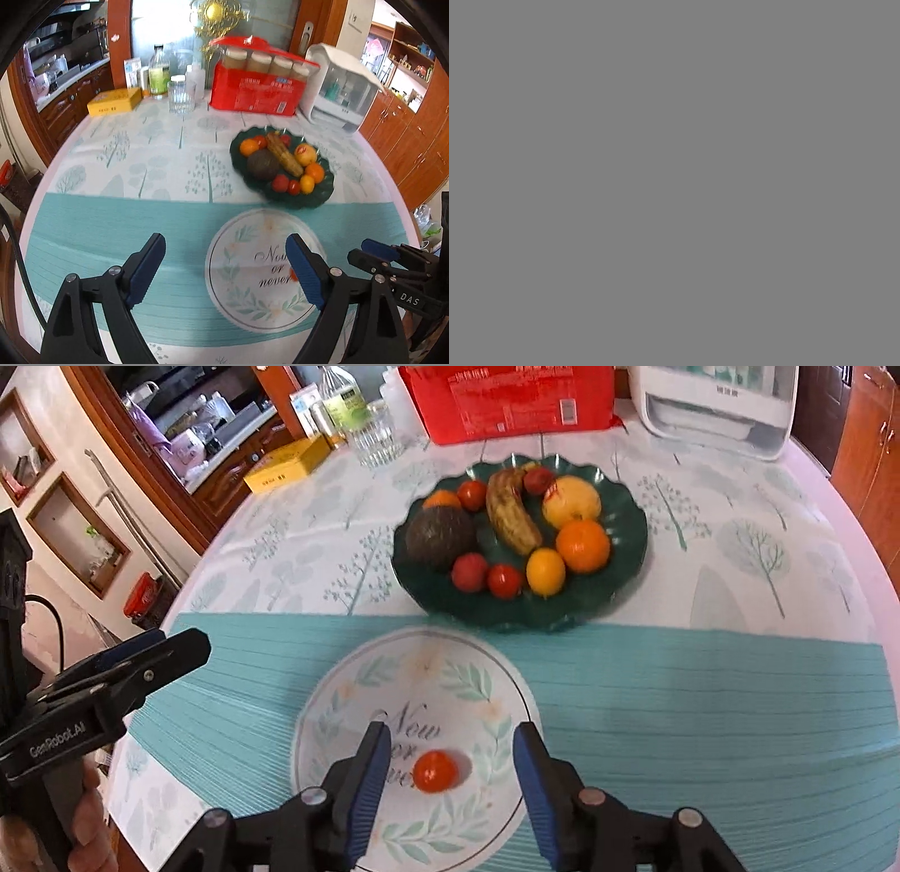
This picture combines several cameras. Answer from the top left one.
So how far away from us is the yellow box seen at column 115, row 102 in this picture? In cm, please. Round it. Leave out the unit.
41
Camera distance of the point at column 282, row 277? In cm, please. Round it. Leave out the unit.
23
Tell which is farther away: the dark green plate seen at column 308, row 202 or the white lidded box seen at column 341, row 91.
white lidded box
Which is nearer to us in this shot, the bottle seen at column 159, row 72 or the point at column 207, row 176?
point at column 207, row 176
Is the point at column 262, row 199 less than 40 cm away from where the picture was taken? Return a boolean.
True
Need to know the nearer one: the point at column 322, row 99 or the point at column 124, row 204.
point at column 124, row 204
